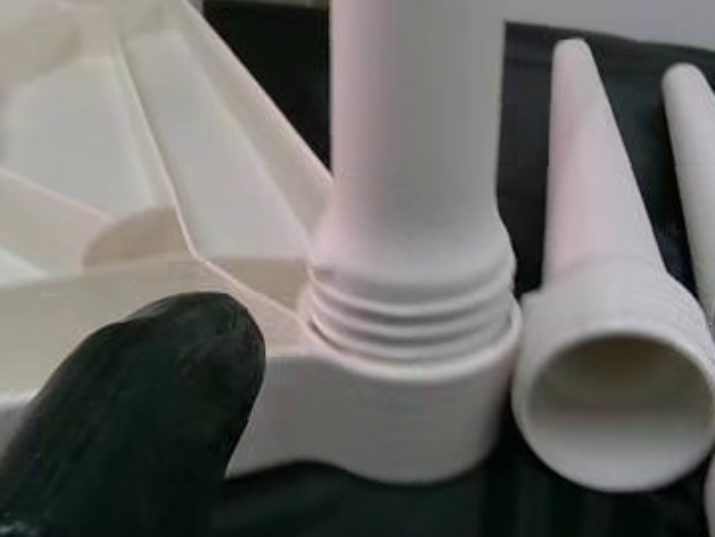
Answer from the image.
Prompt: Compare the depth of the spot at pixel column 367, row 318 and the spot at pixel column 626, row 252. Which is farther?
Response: spot at pixel column 626, row 252

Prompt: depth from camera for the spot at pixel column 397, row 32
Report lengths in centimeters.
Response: 14.5

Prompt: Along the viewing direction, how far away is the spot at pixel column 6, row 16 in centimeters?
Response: 41.5

